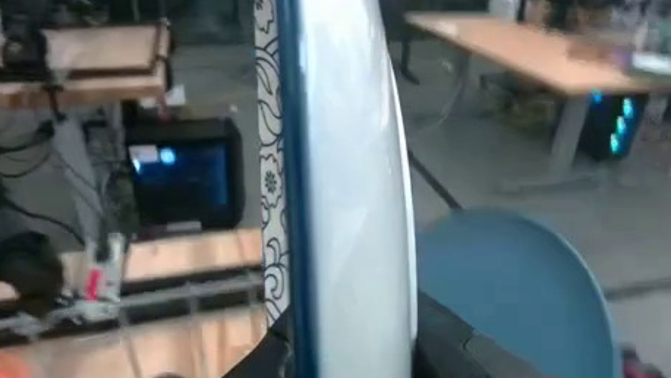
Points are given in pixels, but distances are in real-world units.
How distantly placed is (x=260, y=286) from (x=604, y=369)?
48.4cm

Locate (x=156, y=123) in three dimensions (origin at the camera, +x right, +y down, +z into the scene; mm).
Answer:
(-808, -291, 2143)

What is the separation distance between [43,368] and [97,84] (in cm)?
134.6

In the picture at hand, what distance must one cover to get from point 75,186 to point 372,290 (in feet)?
6.704

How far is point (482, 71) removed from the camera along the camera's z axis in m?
4.176

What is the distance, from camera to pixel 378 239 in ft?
0.203

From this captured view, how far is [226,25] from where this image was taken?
468.4 cm

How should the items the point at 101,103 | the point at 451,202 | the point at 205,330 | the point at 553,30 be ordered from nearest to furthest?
1. the point at 205,330
2. the point at 101,103
3. the point at 451,202
4. the point at 553,30

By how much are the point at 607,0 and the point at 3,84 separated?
354.0 centimetres

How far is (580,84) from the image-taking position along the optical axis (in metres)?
2.065

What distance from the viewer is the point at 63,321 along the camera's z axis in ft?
1.928

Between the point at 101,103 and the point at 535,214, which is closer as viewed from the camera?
the point at 101,103

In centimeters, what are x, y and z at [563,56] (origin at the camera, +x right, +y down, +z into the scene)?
(117.3, -68.0, 249.0)

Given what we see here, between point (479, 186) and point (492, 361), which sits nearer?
point (492, 361)

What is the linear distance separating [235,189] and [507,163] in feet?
5.657

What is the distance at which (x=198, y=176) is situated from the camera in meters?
2.134

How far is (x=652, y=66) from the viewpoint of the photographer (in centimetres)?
223.7

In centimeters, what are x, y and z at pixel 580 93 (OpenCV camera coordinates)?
(105.2, -41.0, 206.7)

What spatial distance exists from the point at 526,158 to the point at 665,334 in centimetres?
147.7

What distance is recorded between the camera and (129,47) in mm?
2056

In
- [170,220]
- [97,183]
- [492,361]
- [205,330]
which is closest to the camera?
[492,361]

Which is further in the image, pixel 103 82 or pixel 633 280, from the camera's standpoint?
pixel 633 280

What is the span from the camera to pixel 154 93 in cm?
166.8
